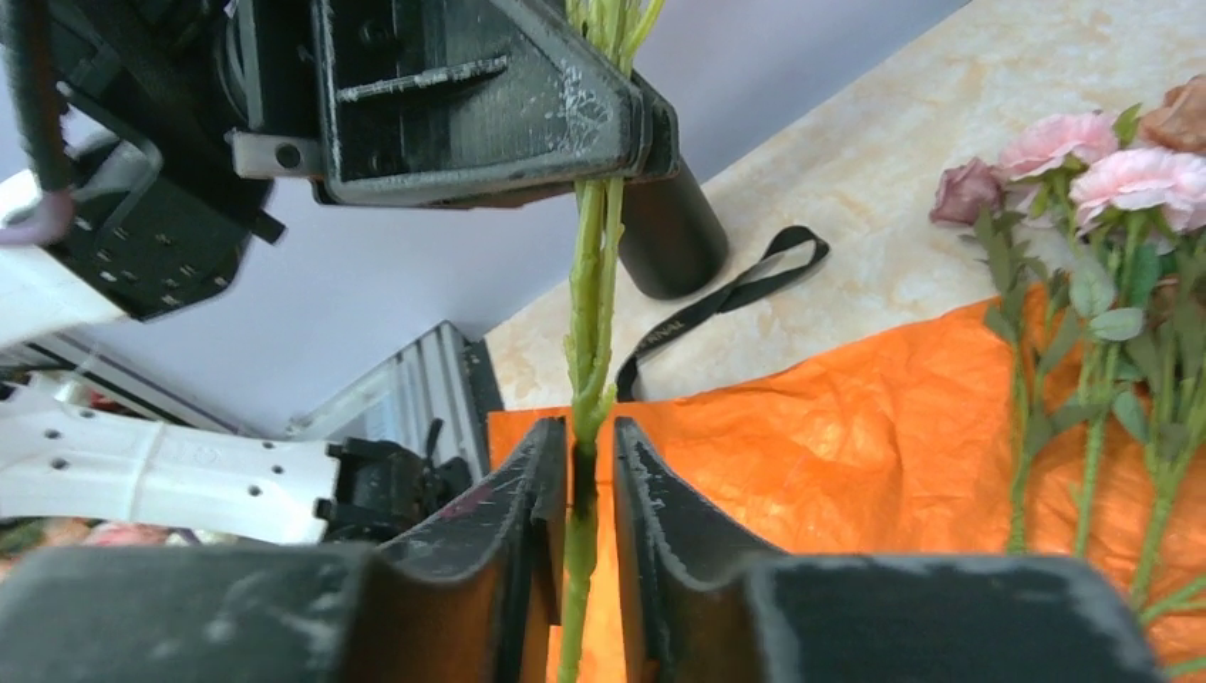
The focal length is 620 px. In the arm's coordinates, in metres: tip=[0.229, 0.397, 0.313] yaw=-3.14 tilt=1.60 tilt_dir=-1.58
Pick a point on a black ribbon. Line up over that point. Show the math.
Black ribbon: at (751, 288)
Spot straight below the gripper: below the picture
Gap right in the picture ≈ 0.013 m
Gap up in the picture ≈ 0.320 m
Picture right, in the arm's axes = (cos(yaw), sin(yaw)) = (cos(-3.14), sin(-3.14)) = (-1.000, -0.002)
Picture up, in the arm's axes = (-sin(yaw), cos(yaw)) = (0.002, -1.000)
Move = gap right × picture right + gap up × picture up = 0.013 × (-1.000, -0.002) + 0.320 × (0.002, -1.000) = (-0.012, -0.320) m
Target = tip + move = (0.229, 0.397) + (-0.012, -0.320) = (0.217, 0.077) m
Distance to move = √((-0.012)² + (-0.320)²) = 0.320 m
Lined up before the move (within 0.02 m)? 0.320 ≥ 0.02, so no
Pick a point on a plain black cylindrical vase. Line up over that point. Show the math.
Plain black cylindrical vase: at (676, 241)
Spot straight below the gripper: below the picture
Gap right in the picture ≈ -0.032 m
Gap up in the picture ≈ 0.340 m
Picture right, in the arm's axes = (cos(yaw), sin(yaw)) = (cos(-3.14), sin(-3.14)) = (-1.000, -0.002)
Picture up, in the arm's axes = (-sin(yaw), cos(yaw)) = (0.002, -1.000)
Move = gap right × picture right + gap up × picture up = -0.032 × (-1.000, -0.002) + 0.340 × (0.002, -1.000) = (0.033, -0.340) m
Target = tip + move = (0.229, 0.397) + (0.033, -0.340) = (0.262, 0.057) m
Distance to move = √(0.033² + (-0.340)²) = 0.342 m
Lined up before the move (within 0.02 m)? 0.342 ≥ 0.02, so no
